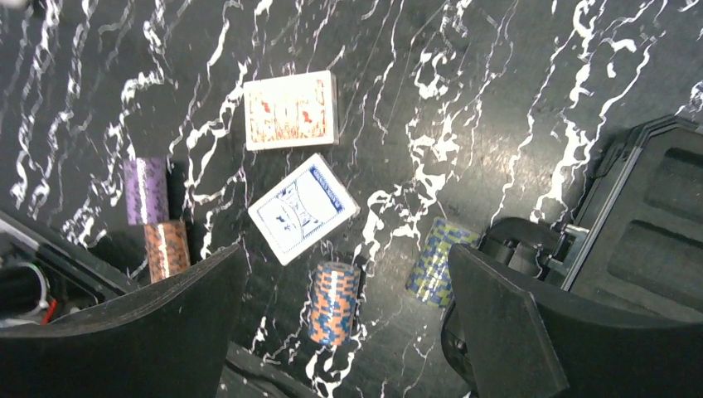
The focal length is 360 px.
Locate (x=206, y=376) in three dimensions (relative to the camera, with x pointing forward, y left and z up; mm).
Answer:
(106, 44, -52)

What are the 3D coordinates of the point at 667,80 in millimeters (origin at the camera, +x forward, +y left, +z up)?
(272, -241, 94)

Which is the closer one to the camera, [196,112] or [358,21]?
[358,21]

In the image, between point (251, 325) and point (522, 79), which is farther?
point (251, 325)

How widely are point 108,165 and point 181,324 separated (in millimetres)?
423

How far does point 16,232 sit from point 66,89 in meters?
0.201

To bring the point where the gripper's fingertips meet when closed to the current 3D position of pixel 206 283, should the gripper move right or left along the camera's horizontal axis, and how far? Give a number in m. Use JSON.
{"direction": "left", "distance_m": 0.042}

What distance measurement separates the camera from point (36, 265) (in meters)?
0.447

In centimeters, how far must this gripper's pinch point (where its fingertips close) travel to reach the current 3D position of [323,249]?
20.9

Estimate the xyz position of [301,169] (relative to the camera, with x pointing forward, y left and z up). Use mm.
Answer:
(337, 48, 31)

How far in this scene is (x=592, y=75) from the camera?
0.285 m

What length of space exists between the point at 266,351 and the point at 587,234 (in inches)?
12.40

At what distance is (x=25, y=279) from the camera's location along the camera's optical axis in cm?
42.5

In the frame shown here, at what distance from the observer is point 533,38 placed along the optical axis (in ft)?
0.971

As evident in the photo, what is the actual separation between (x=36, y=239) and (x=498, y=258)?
0.556 metres

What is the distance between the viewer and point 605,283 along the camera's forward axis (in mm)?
242

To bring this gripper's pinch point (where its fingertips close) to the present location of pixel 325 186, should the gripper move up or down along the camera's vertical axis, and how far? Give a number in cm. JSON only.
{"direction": "up", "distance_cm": 3.4}

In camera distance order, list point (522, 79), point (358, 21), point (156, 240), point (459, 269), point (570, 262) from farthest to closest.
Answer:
point (156, 240) > point (358, 21) > point (522, 79) > point (570, 262) > point (459, 269)

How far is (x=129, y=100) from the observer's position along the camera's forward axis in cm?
41.4

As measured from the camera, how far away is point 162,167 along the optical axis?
0.388 metres

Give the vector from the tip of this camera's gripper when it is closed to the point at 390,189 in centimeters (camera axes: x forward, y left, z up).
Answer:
(18.4, -3.8, 3.1)

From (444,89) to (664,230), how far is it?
0.190 meters

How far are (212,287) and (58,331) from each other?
0.177 ft

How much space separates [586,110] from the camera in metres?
0.287

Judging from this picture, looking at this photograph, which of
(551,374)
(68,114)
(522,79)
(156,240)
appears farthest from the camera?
(68,114)

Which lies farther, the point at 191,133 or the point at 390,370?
the point at 191,133

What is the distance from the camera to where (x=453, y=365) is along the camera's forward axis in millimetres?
306
